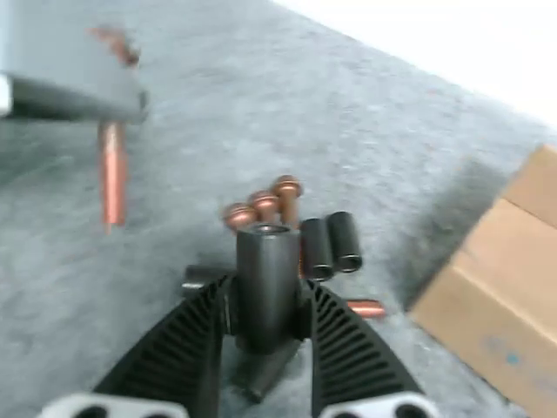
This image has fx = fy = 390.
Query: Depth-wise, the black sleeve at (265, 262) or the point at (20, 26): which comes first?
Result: The point at (20, 26).
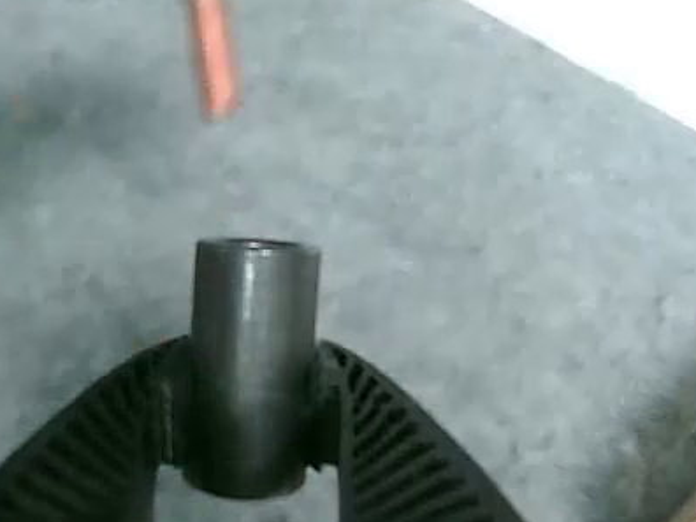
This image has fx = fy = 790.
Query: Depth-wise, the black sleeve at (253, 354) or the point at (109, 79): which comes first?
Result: The black sleeve at (253, 354).
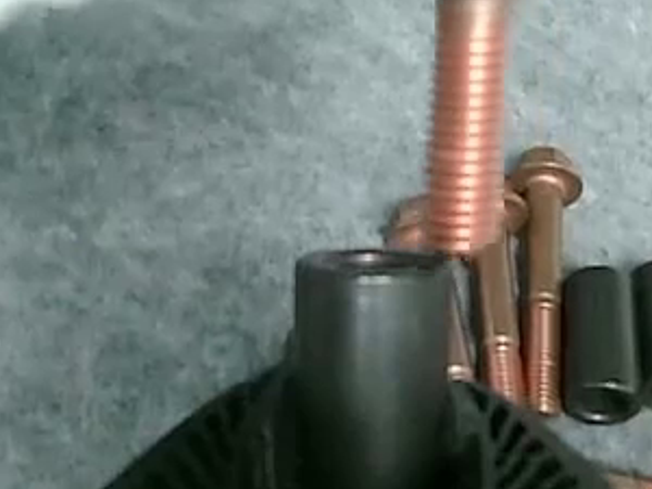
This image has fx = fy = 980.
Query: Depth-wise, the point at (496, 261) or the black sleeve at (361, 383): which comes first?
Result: The black sleeve at (361, 383).
